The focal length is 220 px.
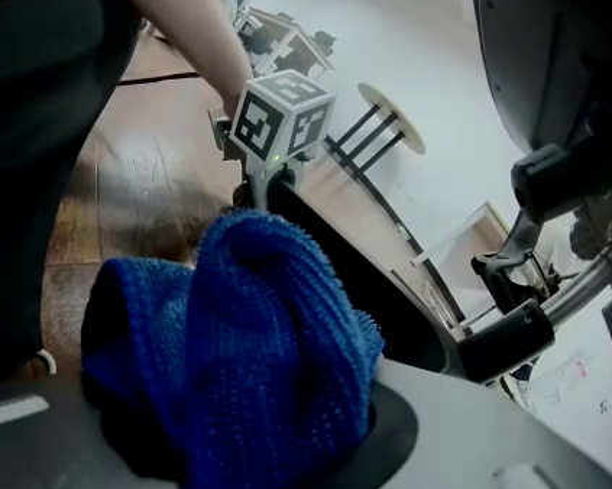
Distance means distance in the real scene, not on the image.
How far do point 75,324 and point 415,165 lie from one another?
291.4 centimetres

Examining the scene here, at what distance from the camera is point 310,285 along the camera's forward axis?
7.9 centimetres

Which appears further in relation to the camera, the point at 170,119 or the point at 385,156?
the point at 385,156

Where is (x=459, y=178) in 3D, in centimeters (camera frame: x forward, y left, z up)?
(224.0, -176.2, 70.6)

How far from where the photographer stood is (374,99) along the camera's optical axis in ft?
6.851

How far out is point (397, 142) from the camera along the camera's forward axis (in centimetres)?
238.5

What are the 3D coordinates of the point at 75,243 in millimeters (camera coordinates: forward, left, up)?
(128, 201, -3)

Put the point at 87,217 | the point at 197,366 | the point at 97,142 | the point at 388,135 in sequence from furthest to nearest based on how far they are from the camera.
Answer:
the point at 388,135 > the point at 97,142 > the point at 87,217 > the point at 197,366

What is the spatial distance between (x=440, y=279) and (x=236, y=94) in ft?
8.968

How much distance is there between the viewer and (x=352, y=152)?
2.314 m

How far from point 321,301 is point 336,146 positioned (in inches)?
110.11

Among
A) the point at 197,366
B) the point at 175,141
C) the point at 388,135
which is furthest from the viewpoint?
the point at 388,135

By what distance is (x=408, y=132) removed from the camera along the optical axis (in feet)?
6.671

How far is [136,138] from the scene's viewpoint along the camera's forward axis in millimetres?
262

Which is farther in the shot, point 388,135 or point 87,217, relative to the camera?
point 388,135

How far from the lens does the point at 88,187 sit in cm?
16.1

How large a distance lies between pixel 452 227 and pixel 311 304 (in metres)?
2.816

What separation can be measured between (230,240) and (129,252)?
16.9 centimetres

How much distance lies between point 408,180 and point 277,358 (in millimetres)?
2820

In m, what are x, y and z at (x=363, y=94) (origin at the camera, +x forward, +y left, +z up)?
(2.210, -0.727, 1.692)

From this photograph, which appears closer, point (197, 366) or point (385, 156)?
point (197, 366)

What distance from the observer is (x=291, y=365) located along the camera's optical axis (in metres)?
0.071

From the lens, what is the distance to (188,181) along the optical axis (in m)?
0.305
